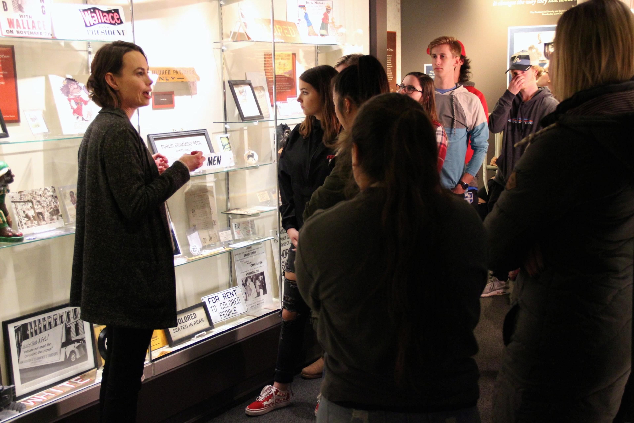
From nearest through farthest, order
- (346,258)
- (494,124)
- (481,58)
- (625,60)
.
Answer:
1. (346,258)
2. (625,60)
3. (494,124)
4. (481,58)

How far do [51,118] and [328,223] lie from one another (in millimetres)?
1839

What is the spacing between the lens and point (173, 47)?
2.94 m

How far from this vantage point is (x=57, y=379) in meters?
2.41

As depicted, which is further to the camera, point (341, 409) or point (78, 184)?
point (78, 184)

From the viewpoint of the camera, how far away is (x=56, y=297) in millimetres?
2486

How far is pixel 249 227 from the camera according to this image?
3.37 metres

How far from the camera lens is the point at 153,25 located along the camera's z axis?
9.25ft

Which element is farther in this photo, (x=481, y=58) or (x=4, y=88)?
(x=481, y=58)

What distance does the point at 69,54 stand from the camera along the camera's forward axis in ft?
8.07

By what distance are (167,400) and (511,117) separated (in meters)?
3.13

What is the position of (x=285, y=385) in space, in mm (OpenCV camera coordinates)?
(-172, 942, 2912)

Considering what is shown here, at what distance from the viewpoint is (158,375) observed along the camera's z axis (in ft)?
8.50

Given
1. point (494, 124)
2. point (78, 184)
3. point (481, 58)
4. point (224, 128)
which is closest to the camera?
point (78, 184)

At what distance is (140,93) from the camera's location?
207 cm

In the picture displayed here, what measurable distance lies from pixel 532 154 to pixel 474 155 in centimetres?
238

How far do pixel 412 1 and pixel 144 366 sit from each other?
4603 millimetres

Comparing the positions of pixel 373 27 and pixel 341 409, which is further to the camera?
pixel 373 27

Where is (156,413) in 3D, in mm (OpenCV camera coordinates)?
(-766, 968, 2576)

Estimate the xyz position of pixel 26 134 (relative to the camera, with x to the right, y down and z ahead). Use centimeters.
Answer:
(-125, -33, 233)

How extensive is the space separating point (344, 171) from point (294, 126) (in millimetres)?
2010

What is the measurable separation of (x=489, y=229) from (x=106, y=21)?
1934 millimetres

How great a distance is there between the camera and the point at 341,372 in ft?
3.72
